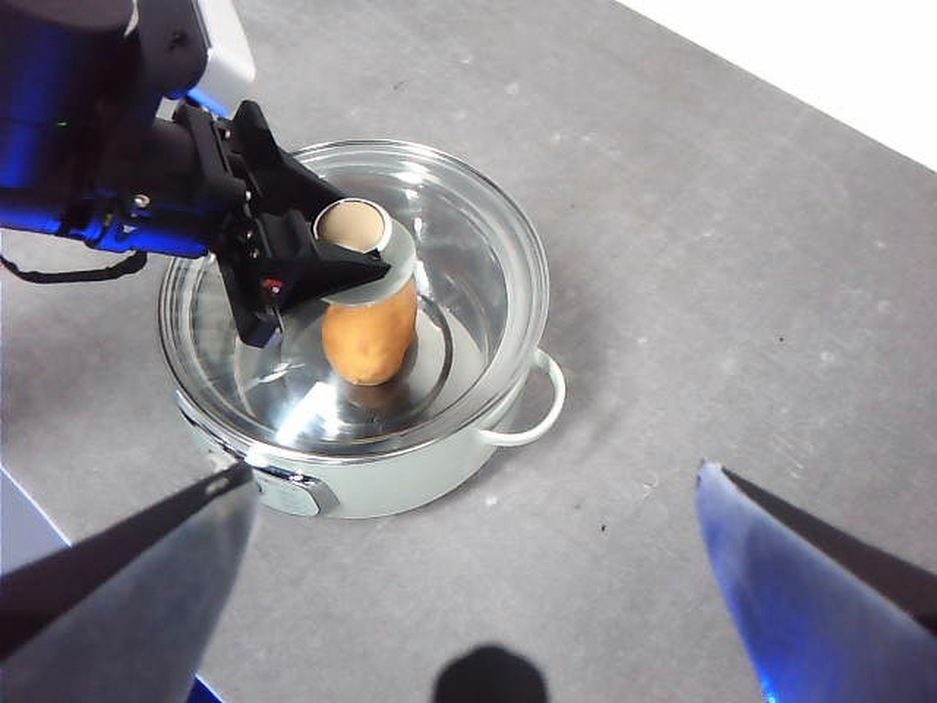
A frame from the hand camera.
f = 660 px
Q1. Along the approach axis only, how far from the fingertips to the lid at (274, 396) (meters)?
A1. approx. 0.322 metres

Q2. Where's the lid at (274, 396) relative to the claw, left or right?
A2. left

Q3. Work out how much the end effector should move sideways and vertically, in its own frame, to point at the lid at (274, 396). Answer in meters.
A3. left 0.149 metres; down 0.133 metres

